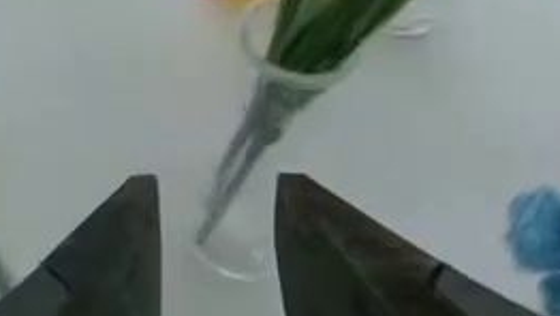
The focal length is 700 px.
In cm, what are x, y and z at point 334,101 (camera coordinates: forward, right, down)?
(43.1, 3.1, -3.5)

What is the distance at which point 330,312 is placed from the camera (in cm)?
8.5

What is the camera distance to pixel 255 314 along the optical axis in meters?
0.340

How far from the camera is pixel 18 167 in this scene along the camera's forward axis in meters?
0.358

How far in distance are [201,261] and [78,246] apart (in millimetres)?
278

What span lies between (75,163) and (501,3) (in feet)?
1.064

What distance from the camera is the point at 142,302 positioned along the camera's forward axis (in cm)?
7.5

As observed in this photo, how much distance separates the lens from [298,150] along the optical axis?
0.403 m

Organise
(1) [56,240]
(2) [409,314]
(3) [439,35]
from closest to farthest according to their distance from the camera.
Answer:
(2) [409,314] < (1) [56,240] < (3) [439,35]

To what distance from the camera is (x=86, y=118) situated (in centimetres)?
38.5

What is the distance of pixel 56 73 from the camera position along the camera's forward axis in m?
0.399

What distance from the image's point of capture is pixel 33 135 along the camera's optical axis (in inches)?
14.62

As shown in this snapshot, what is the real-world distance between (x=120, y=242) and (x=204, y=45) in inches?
14.53

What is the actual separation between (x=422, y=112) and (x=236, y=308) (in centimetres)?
17.6

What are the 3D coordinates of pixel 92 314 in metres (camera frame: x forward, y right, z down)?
(0.062, -0.017, 0.014)

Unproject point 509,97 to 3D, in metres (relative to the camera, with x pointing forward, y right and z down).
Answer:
(0.460, 0.139, -0.039)

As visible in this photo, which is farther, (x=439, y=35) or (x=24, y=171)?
(x=439, y=35)

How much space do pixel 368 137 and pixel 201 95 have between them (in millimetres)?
100

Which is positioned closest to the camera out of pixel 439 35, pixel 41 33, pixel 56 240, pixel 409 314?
pixel 409 314

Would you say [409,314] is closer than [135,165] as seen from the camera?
Yes

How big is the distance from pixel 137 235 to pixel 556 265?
85mm

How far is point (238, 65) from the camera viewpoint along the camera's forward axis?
0.433m

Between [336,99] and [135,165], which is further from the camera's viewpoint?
[336,99]
